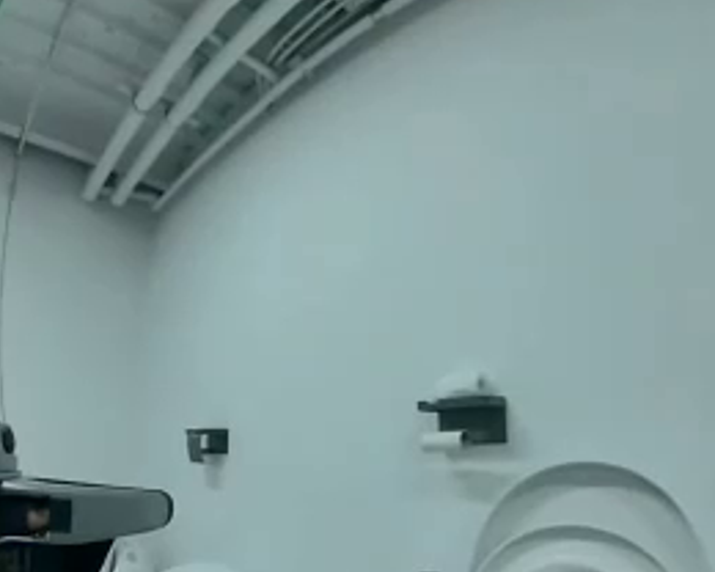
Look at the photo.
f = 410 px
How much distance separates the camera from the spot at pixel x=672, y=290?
roughly 0.64 m
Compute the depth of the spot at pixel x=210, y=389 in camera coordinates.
roughly 1.68 m
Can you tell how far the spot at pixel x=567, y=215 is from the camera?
roughly 0.84 m
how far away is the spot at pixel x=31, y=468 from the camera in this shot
roughly 1.76 m
